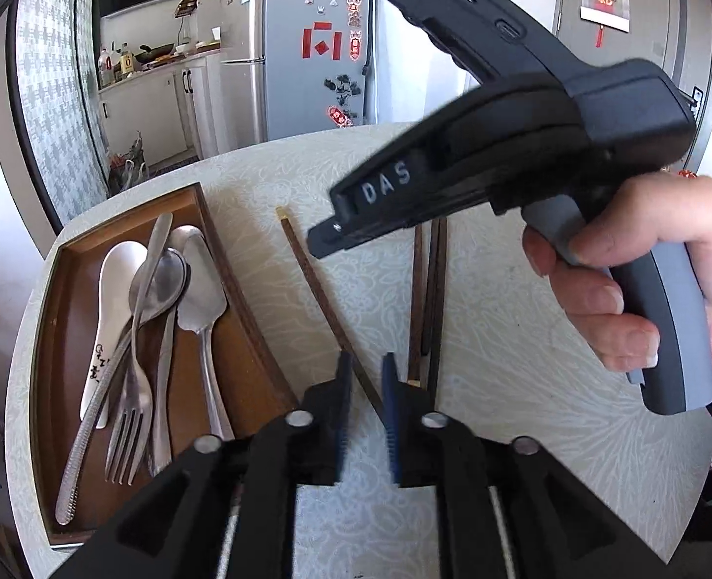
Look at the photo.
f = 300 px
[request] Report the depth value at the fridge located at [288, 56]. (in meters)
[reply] Somewhere near 0.665m.
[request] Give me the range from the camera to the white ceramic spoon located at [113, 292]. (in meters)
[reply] Looks like 0.160m.
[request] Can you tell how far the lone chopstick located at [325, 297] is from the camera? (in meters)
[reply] That's 0.204m.
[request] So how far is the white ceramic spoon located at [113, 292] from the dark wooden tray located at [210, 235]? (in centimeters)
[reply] Around 8.6cm.
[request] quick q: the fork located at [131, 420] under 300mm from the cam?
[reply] yes
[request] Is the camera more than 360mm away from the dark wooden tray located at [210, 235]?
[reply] no
